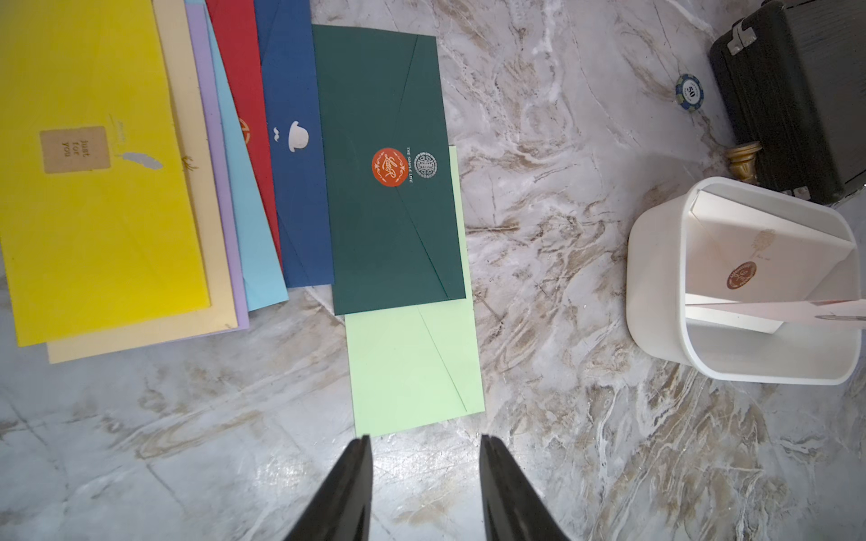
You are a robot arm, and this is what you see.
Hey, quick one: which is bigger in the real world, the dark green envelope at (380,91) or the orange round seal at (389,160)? dark green envelope
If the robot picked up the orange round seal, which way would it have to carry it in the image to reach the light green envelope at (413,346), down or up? down
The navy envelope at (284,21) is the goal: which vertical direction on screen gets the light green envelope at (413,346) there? up
